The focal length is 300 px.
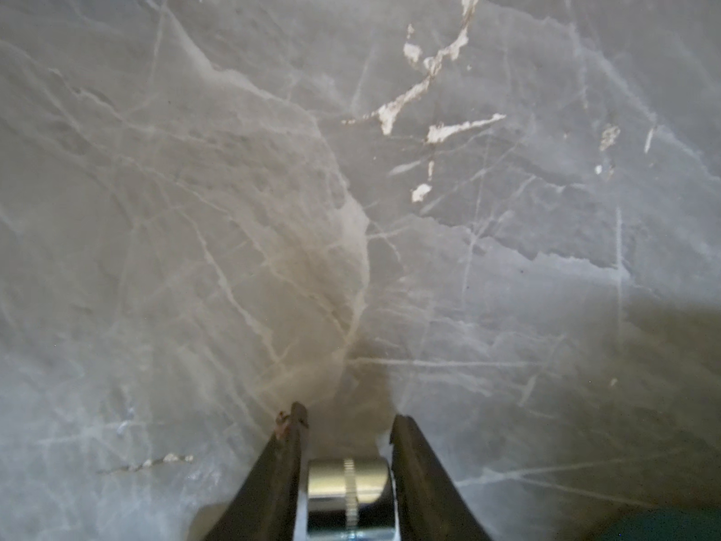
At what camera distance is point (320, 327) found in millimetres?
101

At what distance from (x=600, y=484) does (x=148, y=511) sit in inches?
6.06

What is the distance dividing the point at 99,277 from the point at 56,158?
0.122 ft

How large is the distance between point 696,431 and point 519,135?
0.12 meters

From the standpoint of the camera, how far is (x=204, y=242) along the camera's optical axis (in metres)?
0.10

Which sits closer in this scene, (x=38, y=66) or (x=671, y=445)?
(x=38, y=66)

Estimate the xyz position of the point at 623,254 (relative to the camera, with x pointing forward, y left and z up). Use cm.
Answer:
(11.7, -9.6, 0.6)

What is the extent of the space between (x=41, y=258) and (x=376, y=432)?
119mm

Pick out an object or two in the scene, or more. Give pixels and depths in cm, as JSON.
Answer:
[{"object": "chrome socket", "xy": [347, 487], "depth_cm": 8.6}]

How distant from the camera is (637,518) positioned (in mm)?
115

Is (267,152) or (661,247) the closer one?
(267,152)

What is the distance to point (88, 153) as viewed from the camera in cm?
8.9

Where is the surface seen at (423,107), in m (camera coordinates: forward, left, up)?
(0.106, -0.022, 0.053)

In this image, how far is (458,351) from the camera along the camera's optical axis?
108 millimetres

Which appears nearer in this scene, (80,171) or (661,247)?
(80,171)

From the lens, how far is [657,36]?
0.392 feet

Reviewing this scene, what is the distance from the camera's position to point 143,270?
3.63 inches

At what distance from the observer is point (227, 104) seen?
0.314 ft
